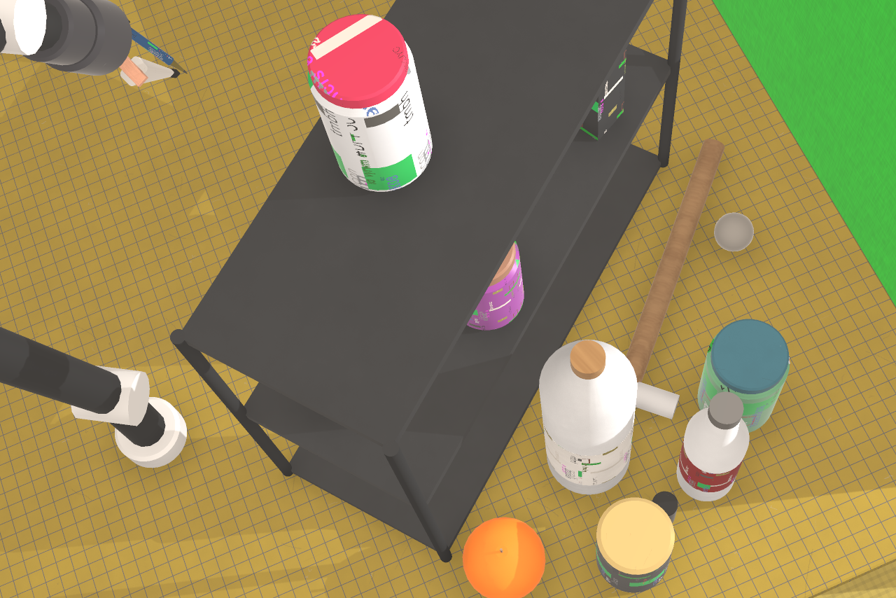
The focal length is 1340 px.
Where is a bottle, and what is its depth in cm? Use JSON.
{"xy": [588, 414], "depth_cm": 117.7}
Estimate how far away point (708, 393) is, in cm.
135.1
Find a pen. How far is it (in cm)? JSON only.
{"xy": [155, 50], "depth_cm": 134.2}
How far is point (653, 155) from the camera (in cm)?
153.1
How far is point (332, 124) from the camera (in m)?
0.997
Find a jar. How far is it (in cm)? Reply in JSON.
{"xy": [746, 368], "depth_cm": 128.8}
